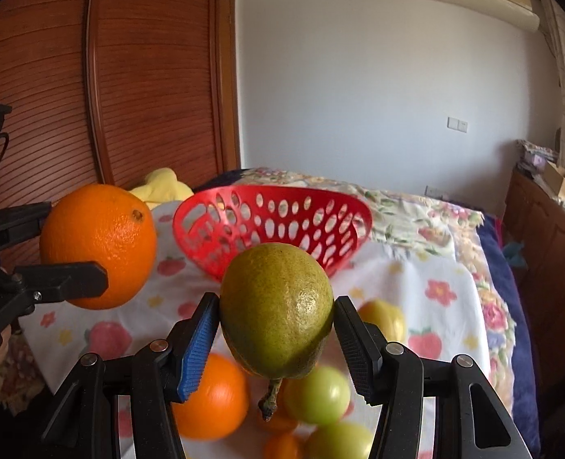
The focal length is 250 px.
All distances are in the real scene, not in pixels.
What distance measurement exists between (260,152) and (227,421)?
240.5 centimetres

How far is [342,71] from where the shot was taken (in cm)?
165.4

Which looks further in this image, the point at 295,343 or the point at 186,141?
the point at 186,141

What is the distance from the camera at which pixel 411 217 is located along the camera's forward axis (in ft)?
3.495

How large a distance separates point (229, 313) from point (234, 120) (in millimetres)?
2384

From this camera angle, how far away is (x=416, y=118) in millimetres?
1591

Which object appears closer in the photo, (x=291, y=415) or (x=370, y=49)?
(x=291, y=415)

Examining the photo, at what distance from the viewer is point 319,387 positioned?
0.479 ft

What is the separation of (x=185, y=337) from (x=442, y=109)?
2.083 meters

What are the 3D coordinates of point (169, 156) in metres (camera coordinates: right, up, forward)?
(-0.513, 0.333, 1.024)

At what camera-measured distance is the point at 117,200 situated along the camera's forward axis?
11.1 centimetres

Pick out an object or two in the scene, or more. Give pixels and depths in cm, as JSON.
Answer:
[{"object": "green pear", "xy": [277, 309], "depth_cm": 9.4}, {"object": "wooden wardrobe", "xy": [120, 77], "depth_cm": 66.5}, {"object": "yellow fruit", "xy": [383, 319], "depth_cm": 21.4}, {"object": "red perforated basket", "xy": [273, 223], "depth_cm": 41.5}, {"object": "flowered cloth", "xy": [425, 284], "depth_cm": 32.4}]

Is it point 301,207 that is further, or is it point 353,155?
point 353,155

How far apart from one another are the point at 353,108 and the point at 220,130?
3.667 ft

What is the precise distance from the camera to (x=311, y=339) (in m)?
0.095

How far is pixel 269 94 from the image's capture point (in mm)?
2016

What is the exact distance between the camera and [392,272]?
349 millimetres

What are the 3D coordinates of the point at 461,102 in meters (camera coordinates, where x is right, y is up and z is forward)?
(1.348, 0.954, 1.343)
